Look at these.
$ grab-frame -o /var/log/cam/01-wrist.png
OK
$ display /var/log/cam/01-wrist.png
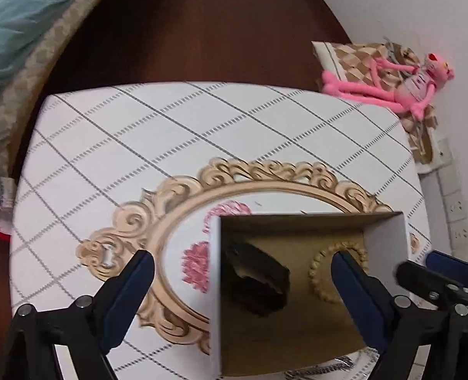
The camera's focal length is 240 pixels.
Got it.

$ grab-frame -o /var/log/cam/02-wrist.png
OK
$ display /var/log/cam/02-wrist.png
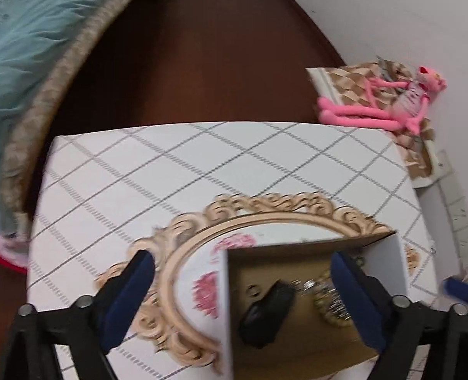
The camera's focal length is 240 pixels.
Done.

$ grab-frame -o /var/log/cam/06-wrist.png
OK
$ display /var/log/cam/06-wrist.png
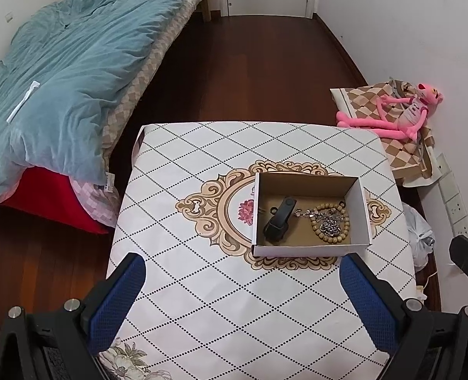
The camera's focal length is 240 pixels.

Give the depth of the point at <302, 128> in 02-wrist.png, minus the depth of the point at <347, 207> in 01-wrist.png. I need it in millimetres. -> 75 mm
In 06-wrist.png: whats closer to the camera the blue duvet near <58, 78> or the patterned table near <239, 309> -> The patterned table
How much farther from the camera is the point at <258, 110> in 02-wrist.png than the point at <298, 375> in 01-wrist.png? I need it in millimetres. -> 766 mm
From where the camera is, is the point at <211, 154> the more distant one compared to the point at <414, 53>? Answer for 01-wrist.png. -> No
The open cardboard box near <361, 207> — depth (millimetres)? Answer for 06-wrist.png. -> Roughly 349 mm
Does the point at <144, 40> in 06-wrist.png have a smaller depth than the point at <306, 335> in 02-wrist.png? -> No
